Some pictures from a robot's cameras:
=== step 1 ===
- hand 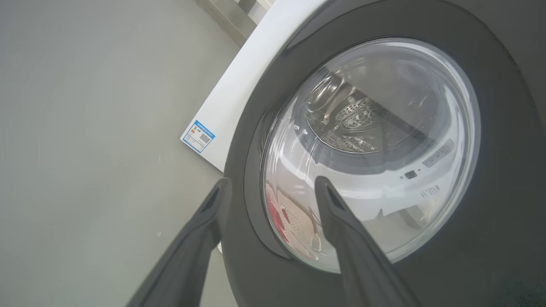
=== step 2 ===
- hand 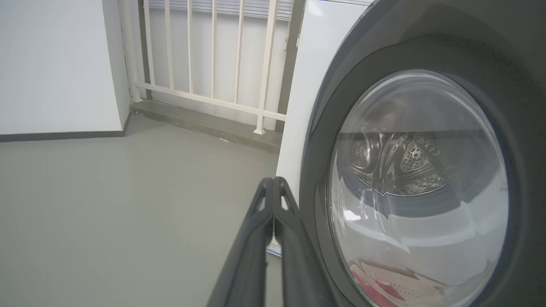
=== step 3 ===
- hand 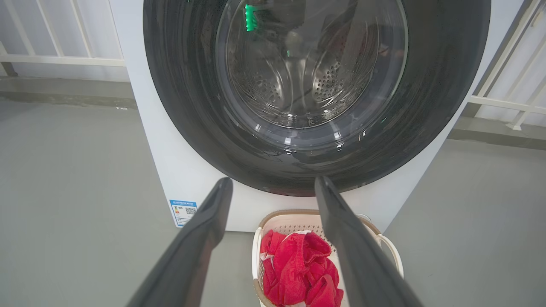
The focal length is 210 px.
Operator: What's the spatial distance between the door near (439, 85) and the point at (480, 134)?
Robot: 136.9cm.
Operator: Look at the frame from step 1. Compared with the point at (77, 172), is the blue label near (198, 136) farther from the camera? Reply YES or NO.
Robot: YES.
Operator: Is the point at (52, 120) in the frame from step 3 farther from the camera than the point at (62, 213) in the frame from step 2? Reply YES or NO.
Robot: YES.
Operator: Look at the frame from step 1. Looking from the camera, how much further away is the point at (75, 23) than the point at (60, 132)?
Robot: 10.4cm.
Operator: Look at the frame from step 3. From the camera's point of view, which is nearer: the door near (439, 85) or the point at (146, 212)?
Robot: The door near (439, 85).
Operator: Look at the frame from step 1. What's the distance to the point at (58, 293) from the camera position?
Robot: 37.4cm.
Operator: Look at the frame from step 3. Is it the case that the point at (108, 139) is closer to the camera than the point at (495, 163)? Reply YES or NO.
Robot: YES.
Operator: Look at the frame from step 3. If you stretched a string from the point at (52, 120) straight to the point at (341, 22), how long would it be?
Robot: 127.1cm.
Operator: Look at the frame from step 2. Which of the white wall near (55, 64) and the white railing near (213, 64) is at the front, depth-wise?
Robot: The white wall.
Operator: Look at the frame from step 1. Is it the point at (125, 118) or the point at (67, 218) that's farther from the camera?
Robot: The point at (125, 118).
